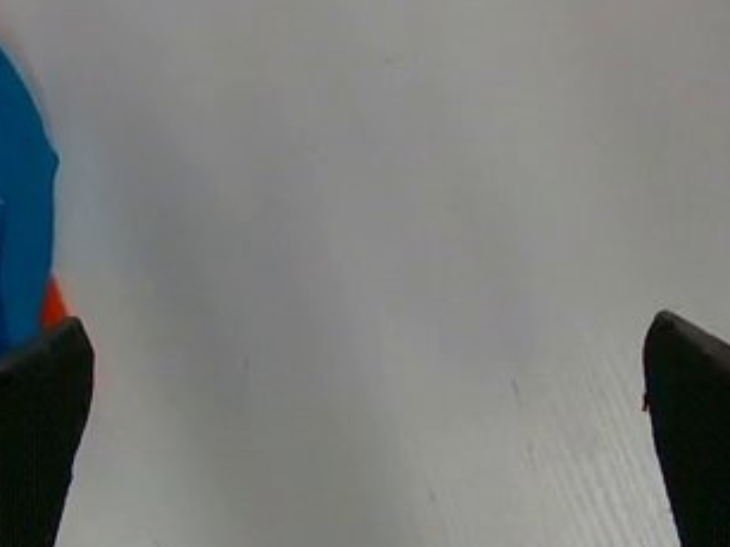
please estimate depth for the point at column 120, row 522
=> 41.3 centimeters
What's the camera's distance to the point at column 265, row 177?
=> 41.3 centimeters
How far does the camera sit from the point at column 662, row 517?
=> 38.4 centimeters
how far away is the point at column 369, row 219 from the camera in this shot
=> 40.6 centimeters
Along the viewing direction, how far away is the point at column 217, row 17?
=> 41.9 centimeters
